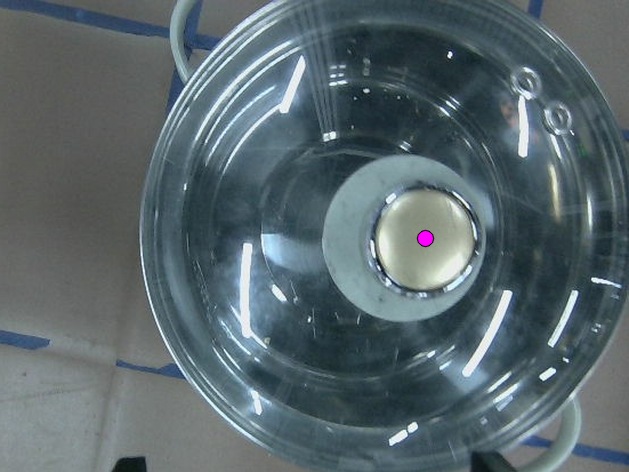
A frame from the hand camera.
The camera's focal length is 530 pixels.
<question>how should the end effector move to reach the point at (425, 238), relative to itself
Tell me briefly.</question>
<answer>Looks like 47 mm to the right, 67 mm up and 44 mm forward.</answer>
